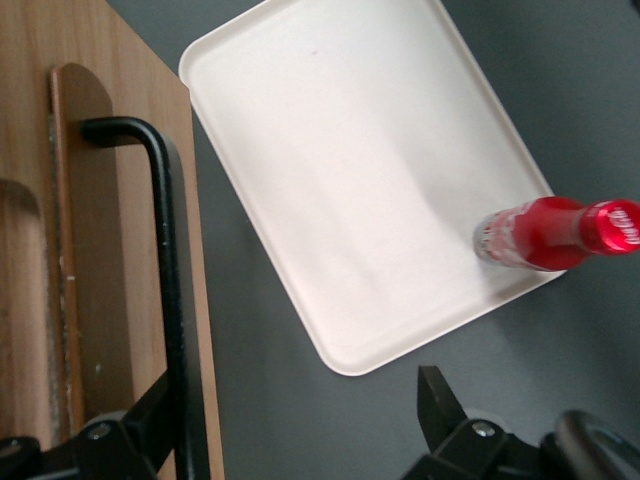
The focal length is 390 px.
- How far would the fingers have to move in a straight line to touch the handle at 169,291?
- 0.062 m
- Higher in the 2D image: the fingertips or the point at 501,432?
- the fingertips
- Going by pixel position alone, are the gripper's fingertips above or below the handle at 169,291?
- below
